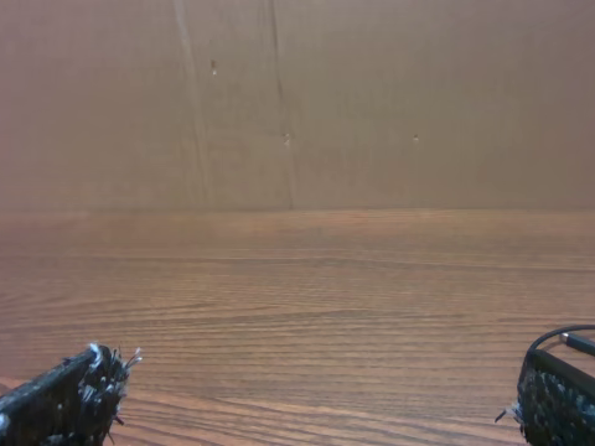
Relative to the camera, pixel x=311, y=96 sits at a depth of 587 mm.
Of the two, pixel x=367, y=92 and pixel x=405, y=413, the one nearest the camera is pixel x=405, y=413.
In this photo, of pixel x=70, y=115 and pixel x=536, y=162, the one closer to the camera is pixel x=536, y=162.
